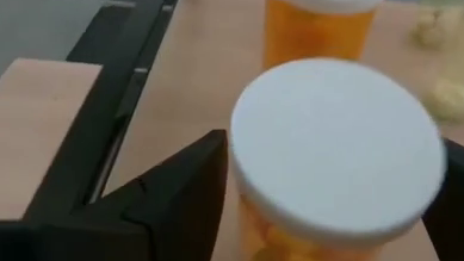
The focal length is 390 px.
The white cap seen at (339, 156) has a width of 4 cm.
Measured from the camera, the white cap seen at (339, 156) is 8 cm away.
